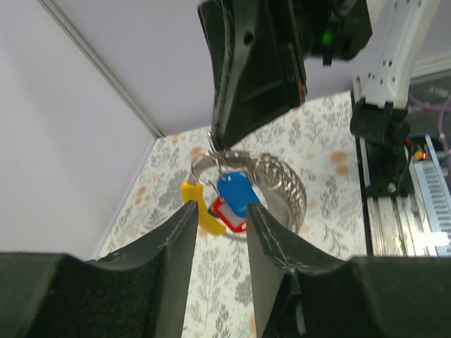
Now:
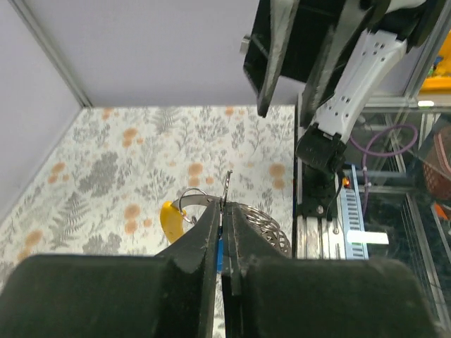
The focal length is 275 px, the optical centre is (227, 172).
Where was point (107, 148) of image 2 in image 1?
[178, 168]
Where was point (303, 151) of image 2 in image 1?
[357, 130]
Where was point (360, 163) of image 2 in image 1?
[436, 131]
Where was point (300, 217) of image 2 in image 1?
[370, 199]
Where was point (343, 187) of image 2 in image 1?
[418, 160]
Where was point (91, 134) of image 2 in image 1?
[164, 159]
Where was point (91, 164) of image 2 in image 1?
[167, 183]
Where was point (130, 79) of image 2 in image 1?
[190, 105]
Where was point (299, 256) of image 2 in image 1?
[374, 240]
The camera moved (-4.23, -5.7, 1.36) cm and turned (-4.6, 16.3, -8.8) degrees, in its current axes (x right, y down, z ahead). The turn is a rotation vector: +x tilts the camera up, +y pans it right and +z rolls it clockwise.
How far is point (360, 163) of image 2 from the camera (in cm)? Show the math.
Same point in image 1: (436, 131)
Lens distortion: small
Without the rotation = (436, 131) rotated by (4.6, -16.3, 8.8) degrees = (338, 139)
Shift in y = 139 - 163 = -24 px
Pixels from centre = 139 - 172 = -33 px
Depth = (focal length * move down - pixels from centre * move ahead) / shift = (275 * (-5.7) - (-33) * 1.36) / (-24) = (-1567.5 - (-44.88)) / (-24) = -1522.62 / (-24) = 63.4 cm
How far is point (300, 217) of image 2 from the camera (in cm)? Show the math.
Same point in image 1: (370, 199)
Lens distortion: small
Without the rotation = (370, 199) rotated by (4.6, -16.3, 8.8) degrees = (278, 189)
Shift in y = 189 - 217 = -28 px
Pixels from centre = 189 - 172 = 17 px
Depth = (focal length * move down - pixels from centre * move ahead) / shift = (275 * (-5.7) - 17 * 1.36) / (-28) = (-1567.5 - 23.12) / (-28) = -1590.62 / (-28) = 56.8 cm
